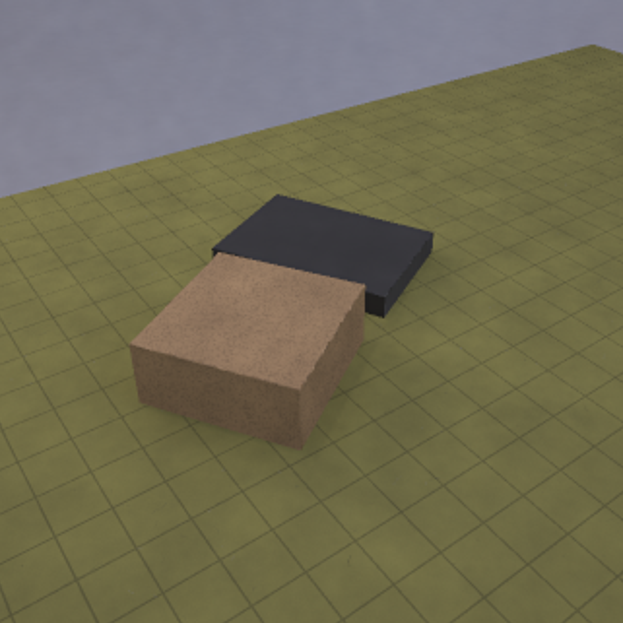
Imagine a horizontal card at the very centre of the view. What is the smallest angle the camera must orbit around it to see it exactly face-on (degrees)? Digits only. 54
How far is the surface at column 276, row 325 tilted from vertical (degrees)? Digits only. 90
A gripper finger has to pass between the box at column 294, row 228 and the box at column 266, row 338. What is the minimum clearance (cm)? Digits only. 3.9
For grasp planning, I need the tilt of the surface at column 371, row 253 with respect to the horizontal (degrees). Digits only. 0
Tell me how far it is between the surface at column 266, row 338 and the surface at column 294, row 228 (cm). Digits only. 23.9
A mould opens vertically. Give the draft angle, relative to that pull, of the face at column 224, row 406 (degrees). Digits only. 0
